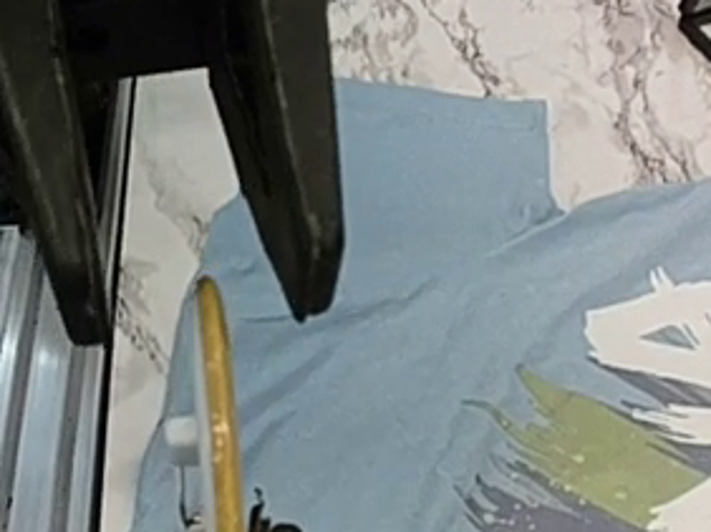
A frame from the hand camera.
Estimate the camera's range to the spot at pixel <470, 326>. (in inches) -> Somewhere near 17.1 in.
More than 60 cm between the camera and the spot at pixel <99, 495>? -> nope
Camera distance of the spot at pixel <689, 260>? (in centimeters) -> Roughly 45.5 cm.
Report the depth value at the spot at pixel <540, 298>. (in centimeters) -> 44.4 cm from the camera.
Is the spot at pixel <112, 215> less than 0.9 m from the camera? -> yep
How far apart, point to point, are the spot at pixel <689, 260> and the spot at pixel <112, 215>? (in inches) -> The distance is about 12.9 in.
